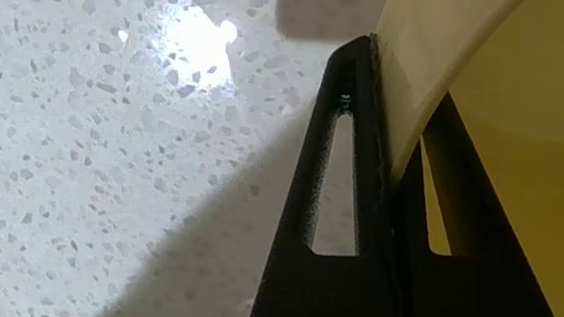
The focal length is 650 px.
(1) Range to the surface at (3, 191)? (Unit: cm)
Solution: 20.6
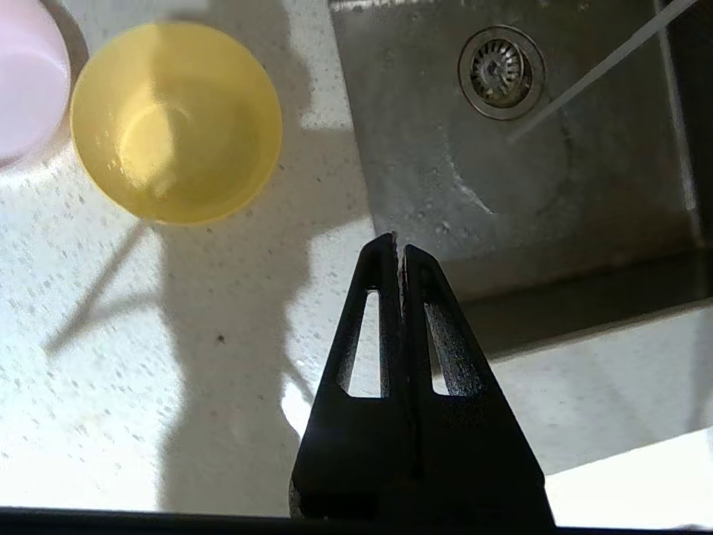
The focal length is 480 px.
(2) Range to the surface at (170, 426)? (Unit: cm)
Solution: 32.3
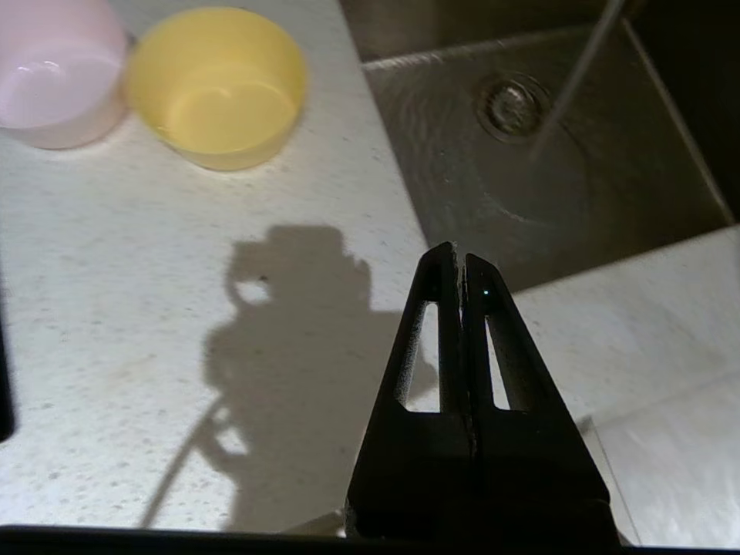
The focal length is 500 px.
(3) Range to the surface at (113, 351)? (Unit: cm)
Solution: 34.0
